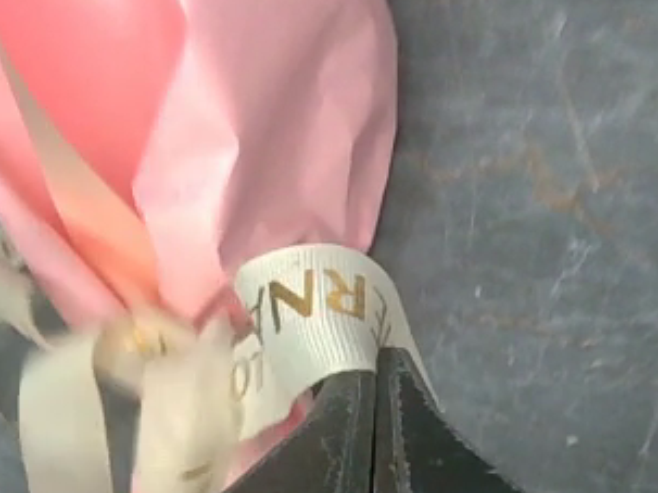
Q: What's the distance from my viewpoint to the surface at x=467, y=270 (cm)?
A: around 30.8 cm
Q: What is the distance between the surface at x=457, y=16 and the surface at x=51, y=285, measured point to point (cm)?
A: around 19.9 cm
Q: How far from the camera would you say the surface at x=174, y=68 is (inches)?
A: around 10.4 in
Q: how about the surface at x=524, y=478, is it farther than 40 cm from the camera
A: no
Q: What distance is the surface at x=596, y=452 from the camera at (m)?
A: around 0.264 m
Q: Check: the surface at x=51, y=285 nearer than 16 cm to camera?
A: no
